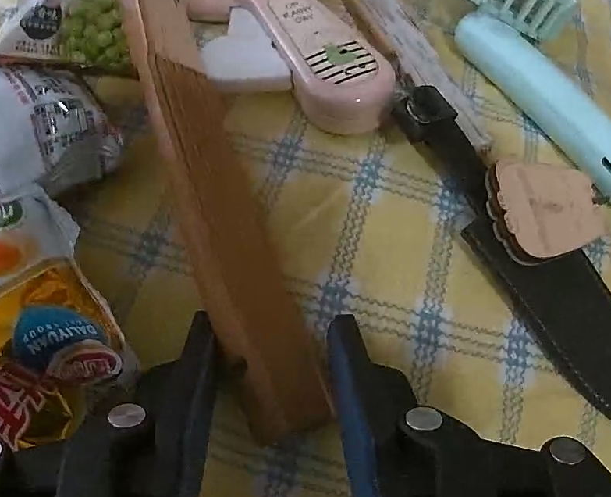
> Would the surface at (530,295) be farther from the viewpoint than the surface at (352,379)?
A: Yes
B: No
A
> Work out how far the surface at (39,449) is from the camera's viewpoint.
A: 7.1 centimeters
B: 11.9 centimeters
C: 4.2 centimeters
D: 20.0 centimeters
A
> From the surface at (474,168), how far is the surface at (190,118)?
A: 9.0 centimeters
B: 23.0 centimeters
C: 14.4 centimeters
D: 5.6 centimeters
A
